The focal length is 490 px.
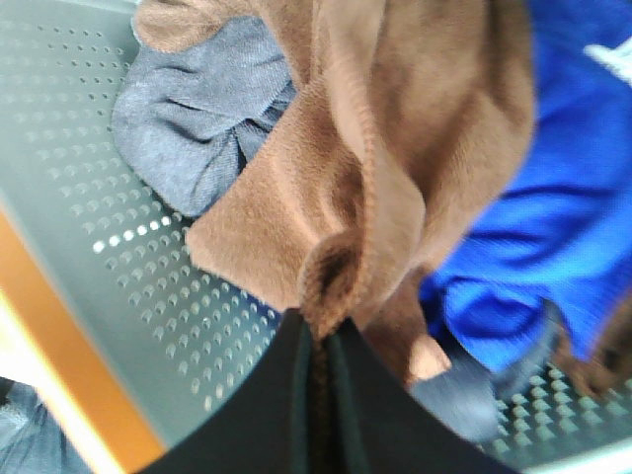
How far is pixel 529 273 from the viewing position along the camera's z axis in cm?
23.4

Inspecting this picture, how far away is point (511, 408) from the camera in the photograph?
34.3 centimetres

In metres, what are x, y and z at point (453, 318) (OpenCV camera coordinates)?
(0.072, 0.053, 0.253)

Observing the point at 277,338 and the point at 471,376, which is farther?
the point at 471,376

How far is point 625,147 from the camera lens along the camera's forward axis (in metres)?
0.221

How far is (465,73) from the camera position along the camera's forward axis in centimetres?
22.3

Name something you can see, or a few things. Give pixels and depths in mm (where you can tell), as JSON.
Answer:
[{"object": "grey basket", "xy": [118, 258]}, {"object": "grey garment", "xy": [208, 118], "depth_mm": 297}]

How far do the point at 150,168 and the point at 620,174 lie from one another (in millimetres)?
247

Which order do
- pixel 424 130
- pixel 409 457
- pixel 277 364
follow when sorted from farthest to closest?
1. pixel 424 130
2. pixel 277 364
3. pixel 409 457

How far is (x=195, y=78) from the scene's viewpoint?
300 millimetres

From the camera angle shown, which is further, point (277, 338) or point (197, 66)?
point (197, 66)

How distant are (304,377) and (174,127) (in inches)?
9.49

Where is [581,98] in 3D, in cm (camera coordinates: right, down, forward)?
(12.3, -5.4, 22.6)

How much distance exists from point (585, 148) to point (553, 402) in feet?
0.625

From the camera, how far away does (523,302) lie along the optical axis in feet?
0.820

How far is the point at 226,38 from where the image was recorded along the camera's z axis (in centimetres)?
29.7

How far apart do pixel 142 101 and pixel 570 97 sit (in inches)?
9.34

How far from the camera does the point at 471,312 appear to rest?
0.254 meters
